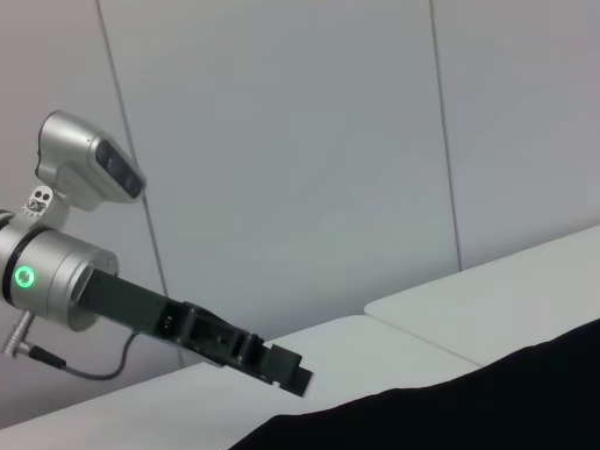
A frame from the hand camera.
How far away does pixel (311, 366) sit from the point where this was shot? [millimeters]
About 722 millimeters.
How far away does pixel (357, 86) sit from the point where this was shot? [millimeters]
About 864 millimeters.
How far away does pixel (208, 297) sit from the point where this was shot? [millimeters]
About 846 millimeters.
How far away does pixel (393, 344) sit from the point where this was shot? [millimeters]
About 739 millimeters.
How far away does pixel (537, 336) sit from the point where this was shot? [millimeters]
About 699 millimeters.
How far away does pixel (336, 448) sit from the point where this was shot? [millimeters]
About 544 millimeters.
